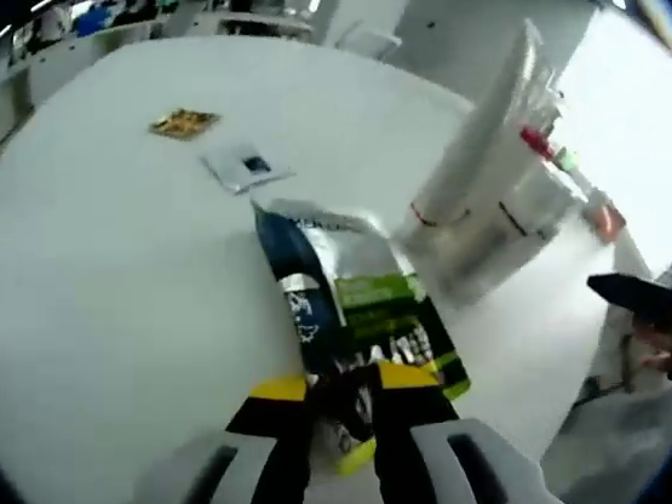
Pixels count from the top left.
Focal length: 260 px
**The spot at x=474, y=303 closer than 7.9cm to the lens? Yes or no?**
no

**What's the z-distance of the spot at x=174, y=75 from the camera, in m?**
0.30m

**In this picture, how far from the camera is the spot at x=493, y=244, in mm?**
140mm

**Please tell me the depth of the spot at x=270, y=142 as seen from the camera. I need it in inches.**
9in

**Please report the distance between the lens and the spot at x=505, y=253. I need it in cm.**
14cm

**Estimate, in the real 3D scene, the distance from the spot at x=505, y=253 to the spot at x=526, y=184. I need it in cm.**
5cm

